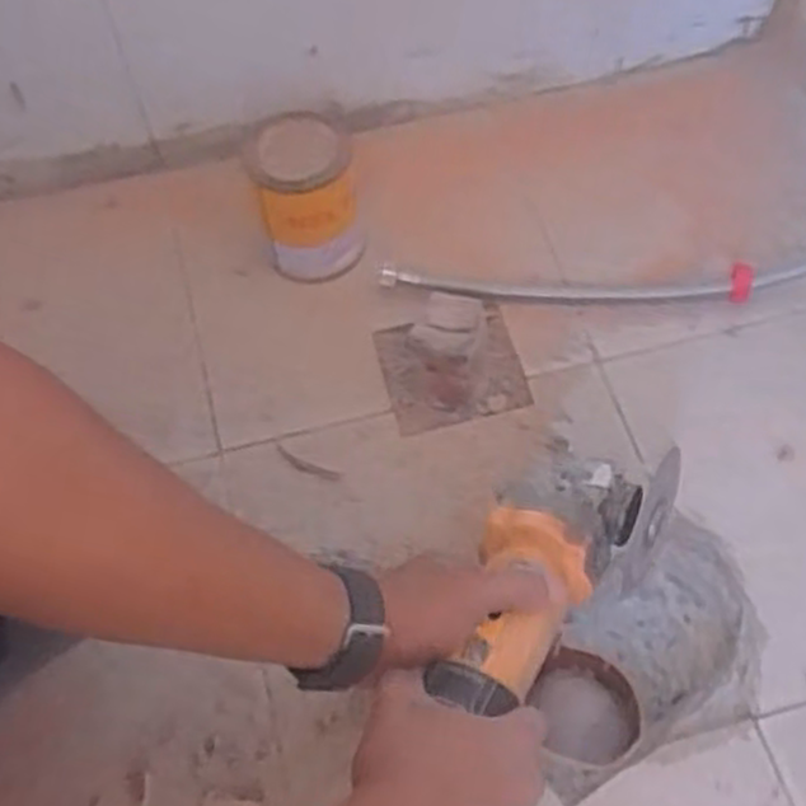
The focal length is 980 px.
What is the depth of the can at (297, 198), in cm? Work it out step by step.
Opposite edges: (286, 114), (334, 278)
Actual size ≈ 13.5 cm
Apparent size = √((334 - 286)² + (278 - 114)²) = 171 px
Distance = focal length × actual size / apparent size = 980 × 13.5 / 171 = 77.4 cm
